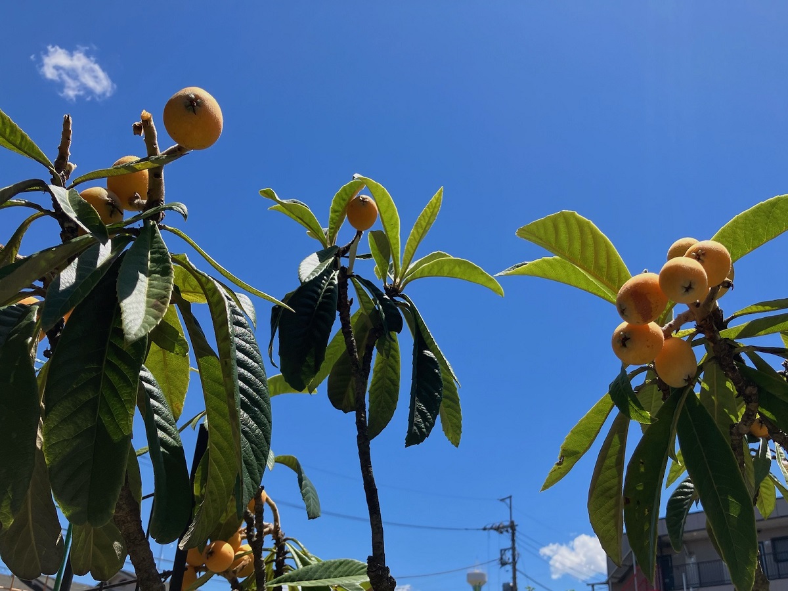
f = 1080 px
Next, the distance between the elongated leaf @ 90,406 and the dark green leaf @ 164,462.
~109 millimetres
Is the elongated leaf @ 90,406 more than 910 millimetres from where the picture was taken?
No
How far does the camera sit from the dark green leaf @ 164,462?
That's 818 millimetres.
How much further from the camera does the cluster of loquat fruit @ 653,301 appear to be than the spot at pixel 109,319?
140 millimetres.
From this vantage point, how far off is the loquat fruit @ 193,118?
Somewhere near 794 millimetres.
